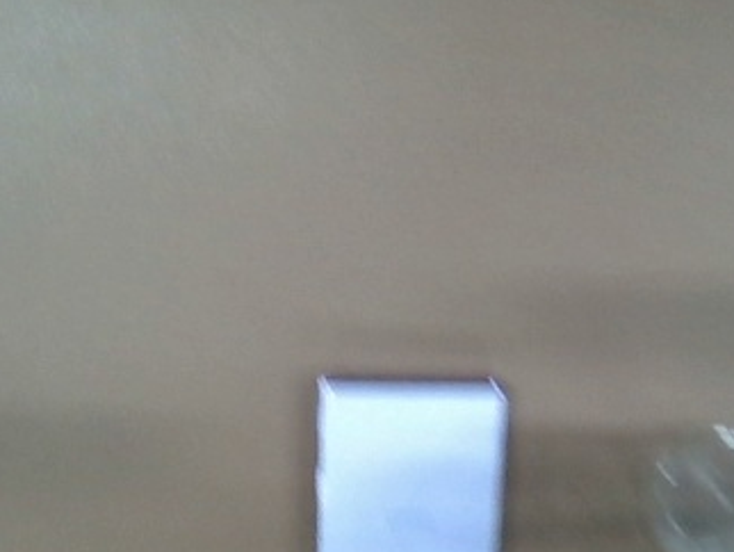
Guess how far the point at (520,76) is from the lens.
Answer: about 35.9 centimetres
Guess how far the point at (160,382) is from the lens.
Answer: about 38.2 centimetres
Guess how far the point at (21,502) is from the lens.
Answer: about 39.2 centimetres
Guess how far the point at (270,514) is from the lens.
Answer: about 38.8 centimetres
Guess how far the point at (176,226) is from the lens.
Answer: about 37.4 centimetres
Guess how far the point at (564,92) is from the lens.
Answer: about 35.9 centimetres
